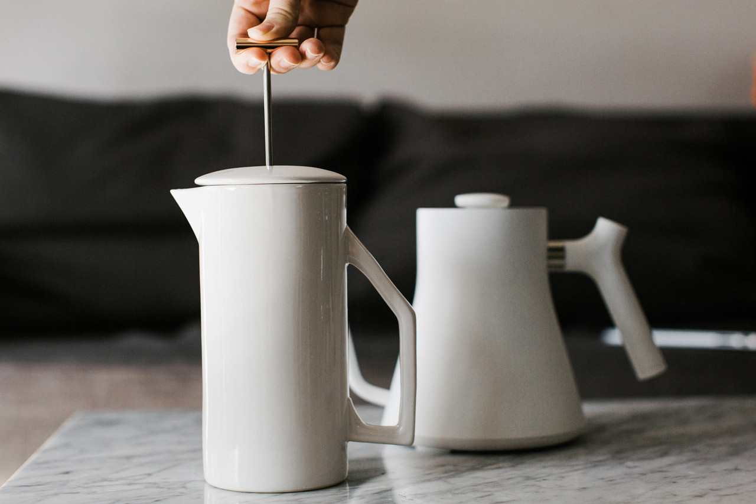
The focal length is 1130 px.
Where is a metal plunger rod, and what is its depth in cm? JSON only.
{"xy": [267, 85], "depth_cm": 78.5}
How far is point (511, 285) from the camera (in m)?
0.85
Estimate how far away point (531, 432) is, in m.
0.84
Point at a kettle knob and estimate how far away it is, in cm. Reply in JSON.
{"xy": [482, 201], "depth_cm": 86.9}
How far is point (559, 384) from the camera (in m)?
0.86
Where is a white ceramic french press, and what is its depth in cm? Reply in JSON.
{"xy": [283, 324], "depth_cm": 74.7}
